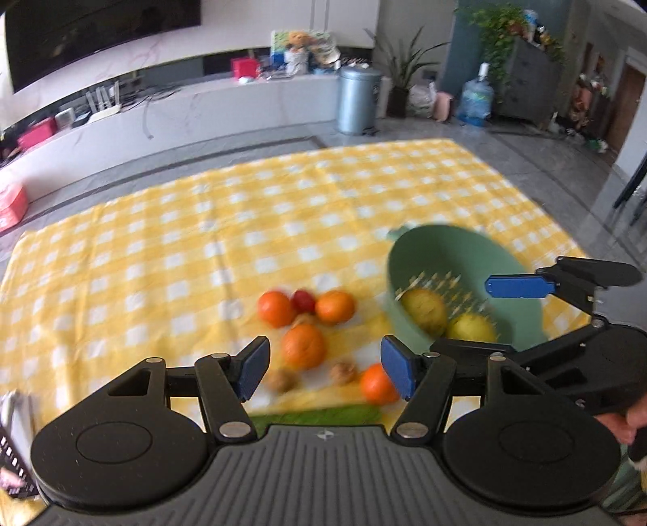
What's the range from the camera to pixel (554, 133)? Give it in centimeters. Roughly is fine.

276

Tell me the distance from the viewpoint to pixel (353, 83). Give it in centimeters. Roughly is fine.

146

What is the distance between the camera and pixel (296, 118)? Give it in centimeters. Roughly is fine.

169

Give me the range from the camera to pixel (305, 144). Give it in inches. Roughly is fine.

61

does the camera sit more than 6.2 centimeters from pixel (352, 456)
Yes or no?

No

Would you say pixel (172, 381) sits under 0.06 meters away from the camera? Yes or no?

No

